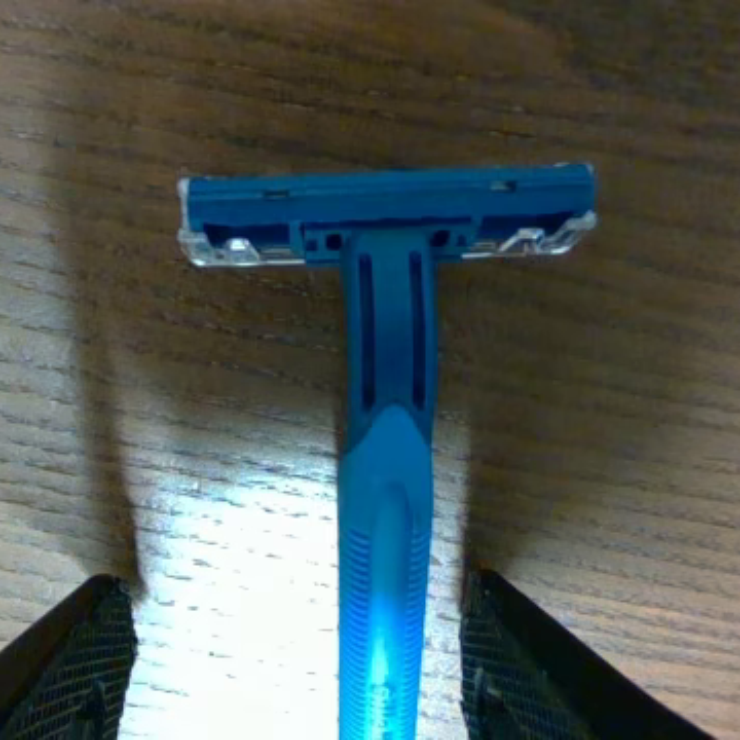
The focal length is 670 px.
Operator: my fingertips and the blue razor @ (x=381, y=225), less than 3 centimeters apart?
A. Yes
B. No
Robot: B. No
